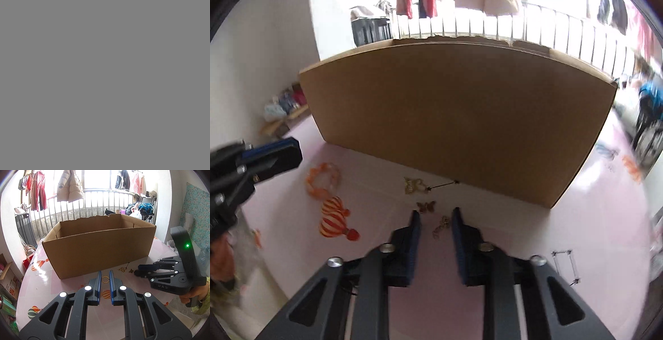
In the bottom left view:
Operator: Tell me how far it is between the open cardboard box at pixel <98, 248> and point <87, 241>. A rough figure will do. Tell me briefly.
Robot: That's roughly 3cm.
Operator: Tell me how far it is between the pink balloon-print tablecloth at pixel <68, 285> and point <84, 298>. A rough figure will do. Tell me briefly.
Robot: That's roughly 14cm.
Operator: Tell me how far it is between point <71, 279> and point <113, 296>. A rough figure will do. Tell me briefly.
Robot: That's roughly 16cm.
